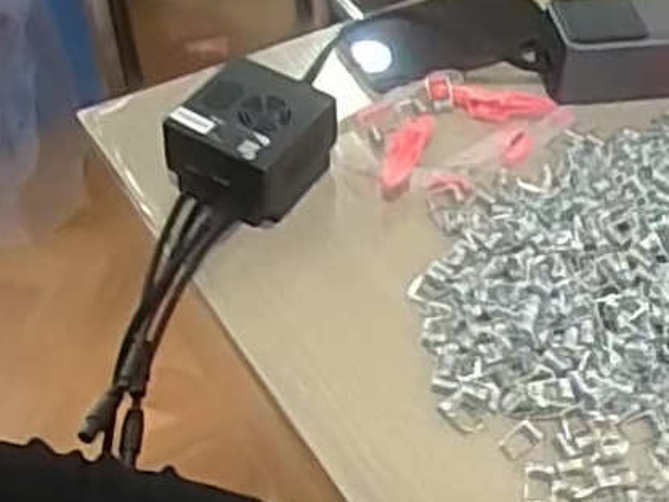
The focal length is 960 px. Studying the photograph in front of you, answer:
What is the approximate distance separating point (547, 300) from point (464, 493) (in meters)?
0.114

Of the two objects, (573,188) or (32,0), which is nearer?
(573,188)

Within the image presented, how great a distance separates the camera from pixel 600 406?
473mm

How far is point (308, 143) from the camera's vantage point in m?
0.545

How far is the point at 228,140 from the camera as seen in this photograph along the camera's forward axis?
20.94 inches

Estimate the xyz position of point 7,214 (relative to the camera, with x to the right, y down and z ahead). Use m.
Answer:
(-0.485, -0.052, 1.467)

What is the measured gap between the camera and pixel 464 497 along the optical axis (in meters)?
0.452

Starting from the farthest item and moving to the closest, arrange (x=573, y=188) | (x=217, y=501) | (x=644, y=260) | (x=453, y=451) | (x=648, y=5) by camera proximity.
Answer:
1. (x=648, y=5)
2. (x=573, y=188)
3. (x=644, y=260)
4. (x=453, y=451)
5. (x=217, y=501)

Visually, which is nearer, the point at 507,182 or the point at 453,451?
the point at 453,451

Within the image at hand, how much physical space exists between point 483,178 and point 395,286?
4.03 inches

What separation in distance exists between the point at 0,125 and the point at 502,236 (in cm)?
116.0

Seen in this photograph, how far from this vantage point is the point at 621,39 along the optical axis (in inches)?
24.06

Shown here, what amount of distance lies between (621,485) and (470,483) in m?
0.072

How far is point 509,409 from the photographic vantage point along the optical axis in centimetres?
47.6

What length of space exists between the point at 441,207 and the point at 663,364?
0.156 m

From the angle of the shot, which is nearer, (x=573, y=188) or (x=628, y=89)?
(x=573, y=188)

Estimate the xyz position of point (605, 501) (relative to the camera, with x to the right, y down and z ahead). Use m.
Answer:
(0.128, 0.118, 0.442)

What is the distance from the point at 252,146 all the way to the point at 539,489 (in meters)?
0.235

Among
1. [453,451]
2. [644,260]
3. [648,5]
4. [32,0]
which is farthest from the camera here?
[32,0]

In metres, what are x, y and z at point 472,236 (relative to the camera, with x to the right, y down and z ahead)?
(0.079, -0.008, 0.548)

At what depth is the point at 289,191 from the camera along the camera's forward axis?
1.778 ft

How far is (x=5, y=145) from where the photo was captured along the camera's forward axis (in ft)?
5.027

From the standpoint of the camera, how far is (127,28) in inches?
68.69
